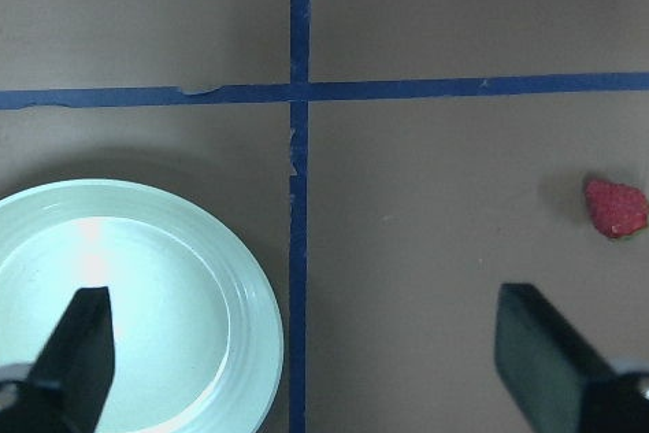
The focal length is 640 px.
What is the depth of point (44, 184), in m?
0.343
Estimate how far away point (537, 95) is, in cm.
34.7
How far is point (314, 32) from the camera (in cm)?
33.1
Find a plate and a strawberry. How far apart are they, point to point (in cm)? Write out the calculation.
Plate: pixel (196, 314), depth ≈ 36.1 cm
Strawberry: pixel (622, 211), depth ≈ 34.1 cm
Gap across the image ≈ 23.7 cm
Depth gap = 36.1 − 34.1 = 2.0 cm
Total distance = √(gap across the image² + depth gap²) = √(23.7² + 2.0²) = 23.8 cm
